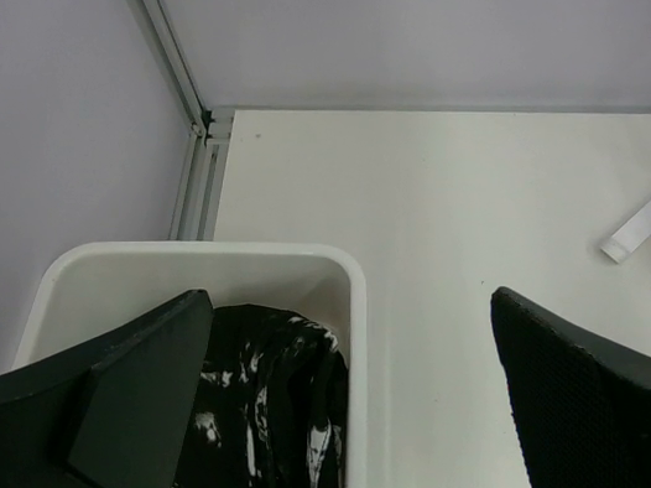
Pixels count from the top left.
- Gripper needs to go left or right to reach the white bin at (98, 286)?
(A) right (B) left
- B
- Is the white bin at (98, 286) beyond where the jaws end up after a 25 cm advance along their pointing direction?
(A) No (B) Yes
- A
